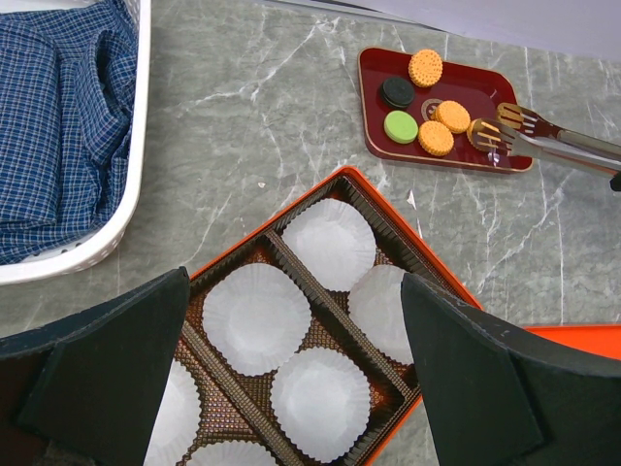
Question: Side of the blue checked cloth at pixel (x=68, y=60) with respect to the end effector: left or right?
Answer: left

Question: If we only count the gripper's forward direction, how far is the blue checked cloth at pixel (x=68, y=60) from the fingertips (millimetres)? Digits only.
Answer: 292

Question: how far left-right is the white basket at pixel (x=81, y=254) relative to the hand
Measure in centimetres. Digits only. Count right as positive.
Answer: -14.9

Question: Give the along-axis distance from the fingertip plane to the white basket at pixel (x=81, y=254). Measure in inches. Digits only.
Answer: 2.7

